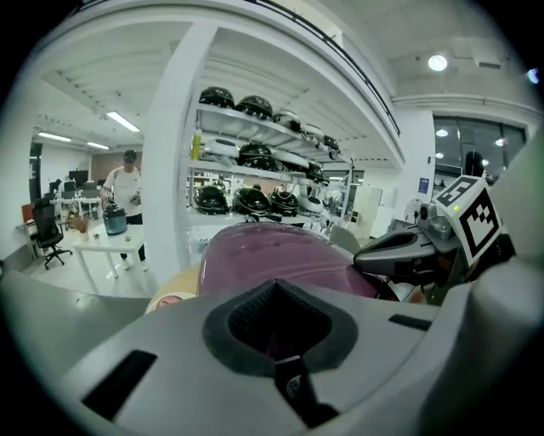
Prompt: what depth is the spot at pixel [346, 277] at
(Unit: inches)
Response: approximately 6 in

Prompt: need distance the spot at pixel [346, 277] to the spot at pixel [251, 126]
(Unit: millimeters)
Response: approximately 1242 mm

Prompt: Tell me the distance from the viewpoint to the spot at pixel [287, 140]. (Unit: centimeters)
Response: approximately 127 cm

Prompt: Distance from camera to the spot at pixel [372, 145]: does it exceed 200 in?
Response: no

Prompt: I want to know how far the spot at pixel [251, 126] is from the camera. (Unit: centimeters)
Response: approximately 99 cm

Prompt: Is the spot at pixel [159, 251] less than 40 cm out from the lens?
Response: no

